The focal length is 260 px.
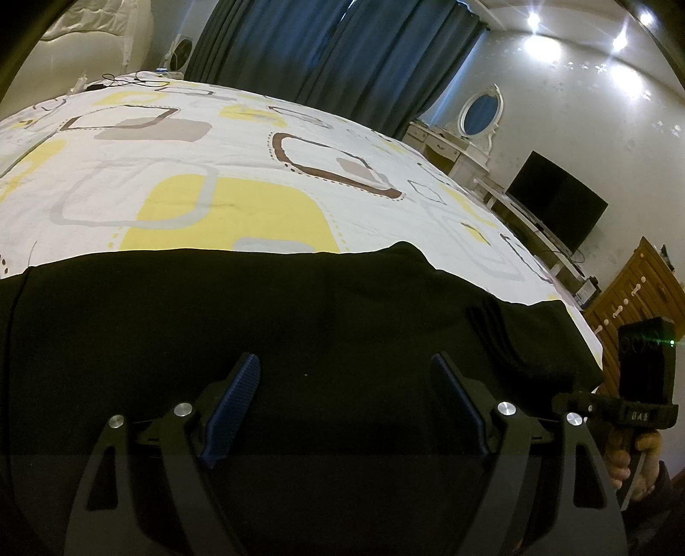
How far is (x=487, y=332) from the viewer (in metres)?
0.202

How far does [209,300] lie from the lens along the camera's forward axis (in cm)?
11.6

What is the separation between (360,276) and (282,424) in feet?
0.368

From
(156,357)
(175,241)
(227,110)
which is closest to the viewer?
(156,357)

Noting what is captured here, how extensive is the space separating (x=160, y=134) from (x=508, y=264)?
2.347 feet

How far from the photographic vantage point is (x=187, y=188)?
8.08 inches

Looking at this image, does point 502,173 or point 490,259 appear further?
point 502,173

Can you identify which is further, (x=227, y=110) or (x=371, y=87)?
(x=371, y=87)

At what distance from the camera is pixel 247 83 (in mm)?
2010

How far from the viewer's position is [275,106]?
0.833m

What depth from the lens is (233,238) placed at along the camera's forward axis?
0.600ft

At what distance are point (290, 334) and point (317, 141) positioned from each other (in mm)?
560

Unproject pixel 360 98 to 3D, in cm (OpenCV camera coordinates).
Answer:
(18.3, -218.5, 249.0)

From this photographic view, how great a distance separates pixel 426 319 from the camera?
18.6 centimetres

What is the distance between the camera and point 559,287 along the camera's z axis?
0.741 meters

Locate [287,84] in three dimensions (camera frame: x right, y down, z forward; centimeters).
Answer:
(-61.2, -215.9, 215.1)

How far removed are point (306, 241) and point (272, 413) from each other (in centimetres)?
15.2
